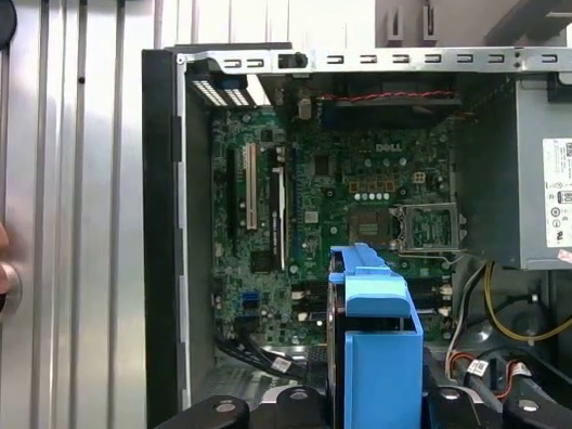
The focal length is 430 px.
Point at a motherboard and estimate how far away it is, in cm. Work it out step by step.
Pixel: (301, 187)
Endpoints: (213, 226), (457, 226)
Size in the image = 457 - 213 = 244 px
Real size ~ 24.4 cm
Depth = focal length * real size / size in the image = 430 * 24.4 / 244 = 43.0 cm
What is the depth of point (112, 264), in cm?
45.3
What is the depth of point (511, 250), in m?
0.319
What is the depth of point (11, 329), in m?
0.448
